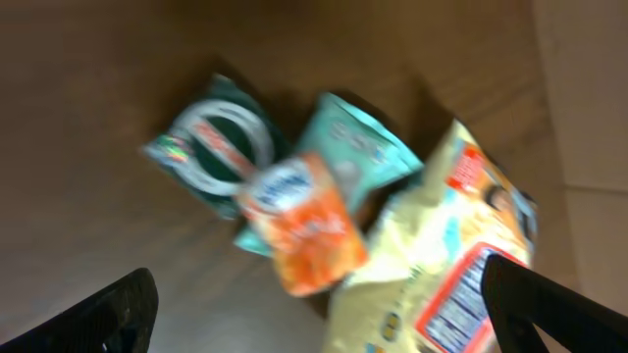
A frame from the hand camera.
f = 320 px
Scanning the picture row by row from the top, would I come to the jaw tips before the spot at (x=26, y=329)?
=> yes
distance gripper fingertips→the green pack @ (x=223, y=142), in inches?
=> 4.5 in
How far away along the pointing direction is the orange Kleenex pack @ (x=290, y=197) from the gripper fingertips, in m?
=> 0.082 m
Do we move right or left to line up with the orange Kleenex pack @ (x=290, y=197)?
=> left
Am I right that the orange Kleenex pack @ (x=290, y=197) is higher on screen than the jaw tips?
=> yes
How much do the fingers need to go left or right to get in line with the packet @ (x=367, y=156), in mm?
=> right: 38 mm
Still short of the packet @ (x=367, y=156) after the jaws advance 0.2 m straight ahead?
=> no
